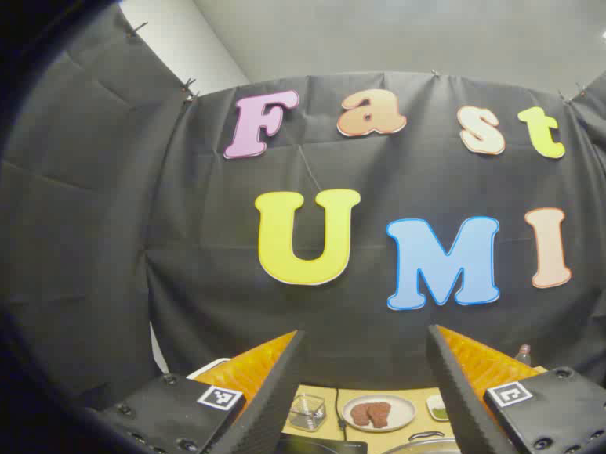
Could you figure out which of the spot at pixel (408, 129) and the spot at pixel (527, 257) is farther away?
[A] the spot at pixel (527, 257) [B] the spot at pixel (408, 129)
[B]
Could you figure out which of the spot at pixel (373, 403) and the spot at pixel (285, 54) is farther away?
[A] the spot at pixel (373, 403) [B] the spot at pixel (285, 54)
[B]
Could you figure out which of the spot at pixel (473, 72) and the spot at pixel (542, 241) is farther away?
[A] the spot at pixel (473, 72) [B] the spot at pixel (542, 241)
[A]
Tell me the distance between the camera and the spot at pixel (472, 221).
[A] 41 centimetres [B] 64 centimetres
[B]
